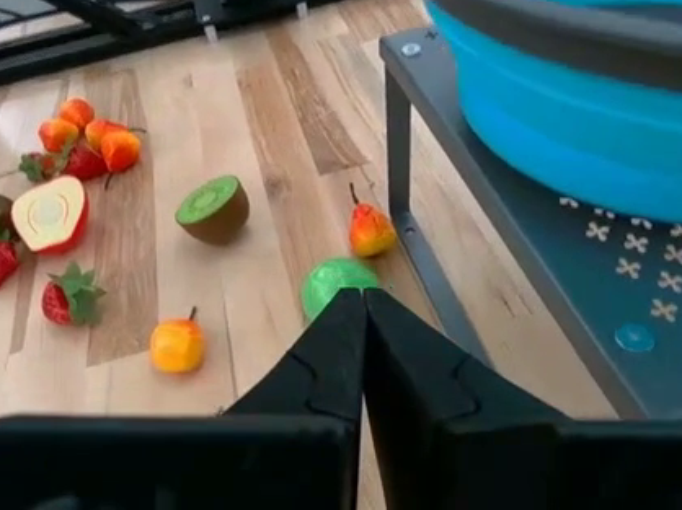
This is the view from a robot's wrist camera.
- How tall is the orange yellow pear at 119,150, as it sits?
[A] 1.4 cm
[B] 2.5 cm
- B
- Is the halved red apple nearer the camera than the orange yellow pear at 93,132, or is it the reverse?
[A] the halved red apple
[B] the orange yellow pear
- A
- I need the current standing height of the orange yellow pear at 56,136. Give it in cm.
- 2.6 cm.
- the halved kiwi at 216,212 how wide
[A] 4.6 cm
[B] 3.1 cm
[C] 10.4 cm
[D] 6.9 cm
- A
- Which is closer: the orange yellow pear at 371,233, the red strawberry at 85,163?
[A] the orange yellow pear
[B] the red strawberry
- A
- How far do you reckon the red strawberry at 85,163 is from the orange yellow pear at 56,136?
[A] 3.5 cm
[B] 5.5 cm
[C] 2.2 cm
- B
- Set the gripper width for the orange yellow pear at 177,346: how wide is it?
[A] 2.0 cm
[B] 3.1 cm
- B
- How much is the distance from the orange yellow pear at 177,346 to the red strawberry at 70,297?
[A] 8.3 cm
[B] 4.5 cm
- A
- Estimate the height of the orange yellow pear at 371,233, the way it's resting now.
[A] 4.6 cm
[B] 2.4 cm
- B
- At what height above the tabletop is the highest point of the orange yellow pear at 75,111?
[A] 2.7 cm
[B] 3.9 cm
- A
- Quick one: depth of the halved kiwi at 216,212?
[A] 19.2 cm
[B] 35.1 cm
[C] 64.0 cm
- B
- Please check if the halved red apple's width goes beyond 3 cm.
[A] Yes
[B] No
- A
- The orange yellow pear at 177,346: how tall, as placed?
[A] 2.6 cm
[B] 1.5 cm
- A
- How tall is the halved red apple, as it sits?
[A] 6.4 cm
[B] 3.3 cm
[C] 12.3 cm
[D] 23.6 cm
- B
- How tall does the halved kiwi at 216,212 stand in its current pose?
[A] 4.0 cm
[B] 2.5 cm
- A
